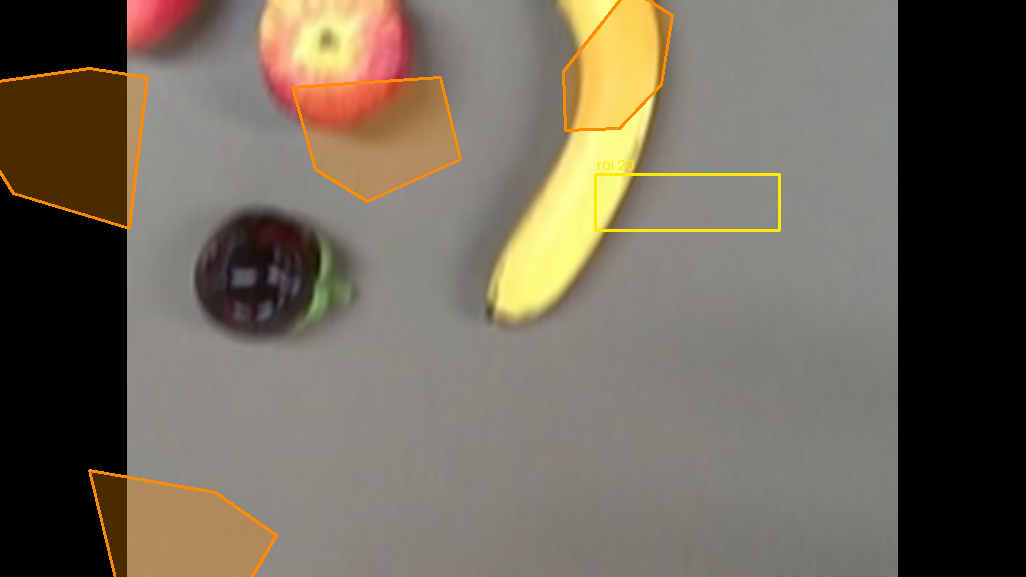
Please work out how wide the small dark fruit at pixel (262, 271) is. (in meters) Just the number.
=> 0.068
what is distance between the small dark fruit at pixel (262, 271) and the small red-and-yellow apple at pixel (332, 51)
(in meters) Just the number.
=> 0.107
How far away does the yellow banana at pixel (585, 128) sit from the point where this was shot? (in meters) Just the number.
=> 0.592
